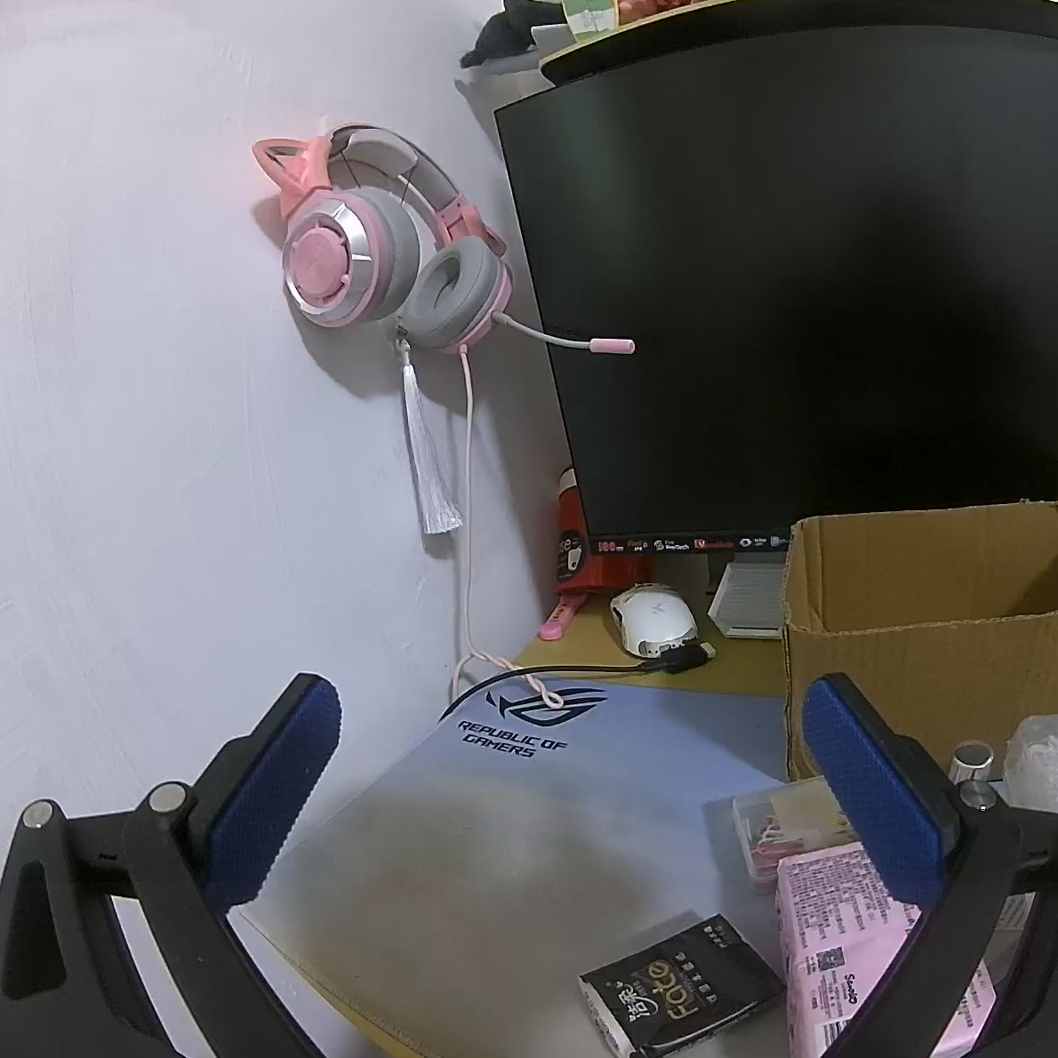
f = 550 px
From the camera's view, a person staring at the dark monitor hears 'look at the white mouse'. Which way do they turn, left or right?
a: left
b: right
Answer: a
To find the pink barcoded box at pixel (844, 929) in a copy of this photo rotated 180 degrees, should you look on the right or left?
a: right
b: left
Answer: b
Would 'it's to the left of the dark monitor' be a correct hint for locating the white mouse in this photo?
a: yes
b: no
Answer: a
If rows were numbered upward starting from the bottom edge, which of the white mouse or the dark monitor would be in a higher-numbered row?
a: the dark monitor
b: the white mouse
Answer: a
